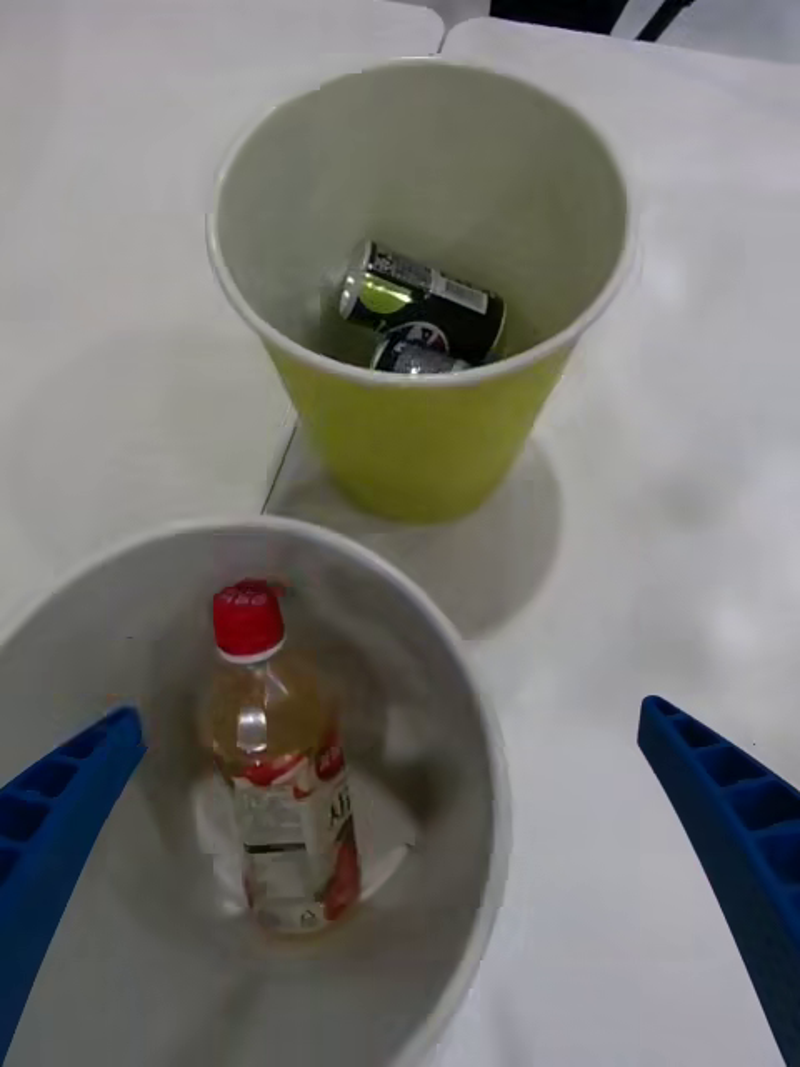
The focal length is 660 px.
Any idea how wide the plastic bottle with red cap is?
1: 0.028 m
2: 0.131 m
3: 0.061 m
3

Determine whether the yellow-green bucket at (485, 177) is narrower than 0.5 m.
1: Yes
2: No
1

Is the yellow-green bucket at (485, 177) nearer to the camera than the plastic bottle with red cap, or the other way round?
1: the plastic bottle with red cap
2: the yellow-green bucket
1

